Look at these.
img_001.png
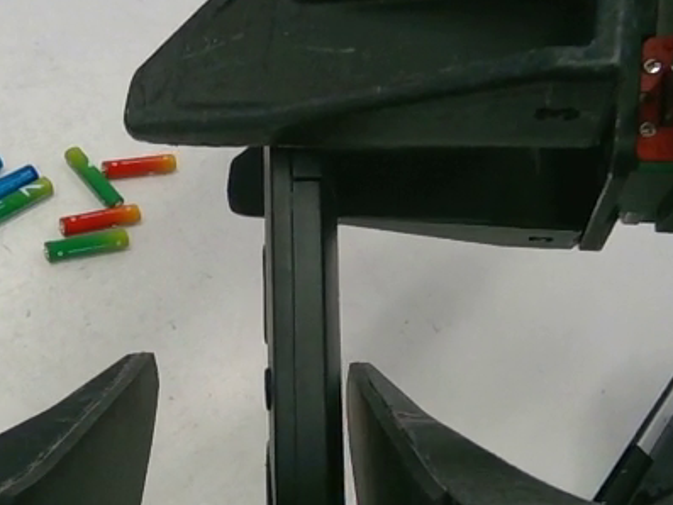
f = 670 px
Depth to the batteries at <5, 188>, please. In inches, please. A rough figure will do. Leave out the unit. 13
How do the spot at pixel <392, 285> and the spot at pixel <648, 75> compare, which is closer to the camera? spot at pixel <648, 75>
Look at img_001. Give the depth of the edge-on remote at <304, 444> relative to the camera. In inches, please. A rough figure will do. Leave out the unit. 4
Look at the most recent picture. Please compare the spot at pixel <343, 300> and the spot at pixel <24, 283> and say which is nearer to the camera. spot at pixel <24, 283>
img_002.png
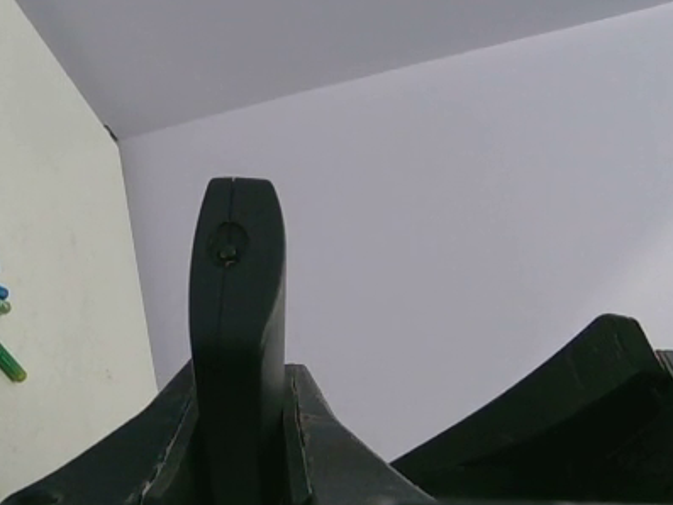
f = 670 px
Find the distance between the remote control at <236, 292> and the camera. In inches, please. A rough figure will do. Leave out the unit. 3
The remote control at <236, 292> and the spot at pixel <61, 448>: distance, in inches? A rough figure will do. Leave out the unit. 20
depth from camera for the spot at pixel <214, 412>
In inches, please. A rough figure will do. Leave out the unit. 4
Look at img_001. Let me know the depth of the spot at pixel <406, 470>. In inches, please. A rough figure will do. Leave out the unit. 3
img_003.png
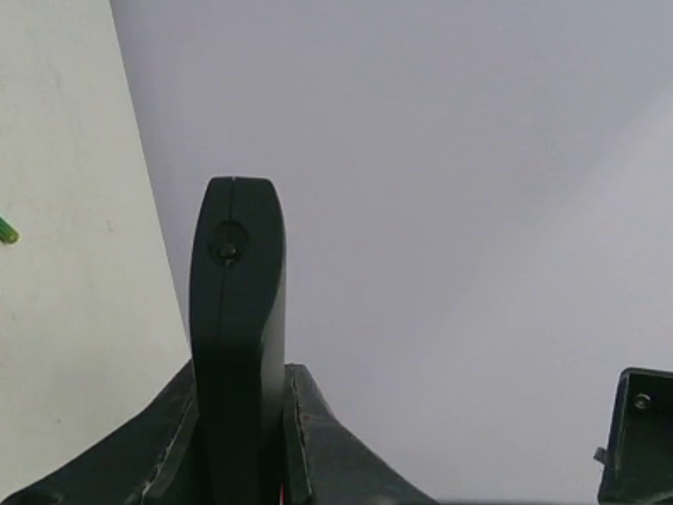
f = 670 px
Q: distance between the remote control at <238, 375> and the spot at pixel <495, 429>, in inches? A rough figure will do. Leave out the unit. 31
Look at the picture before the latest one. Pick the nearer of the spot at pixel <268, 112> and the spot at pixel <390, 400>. spot at pixel <390, 400>
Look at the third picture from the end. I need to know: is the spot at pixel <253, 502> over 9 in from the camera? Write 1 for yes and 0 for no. 1
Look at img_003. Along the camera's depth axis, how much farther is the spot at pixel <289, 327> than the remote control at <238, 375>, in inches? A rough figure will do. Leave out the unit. 29
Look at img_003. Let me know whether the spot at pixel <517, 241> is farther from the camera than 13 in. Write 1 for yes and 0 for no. 1
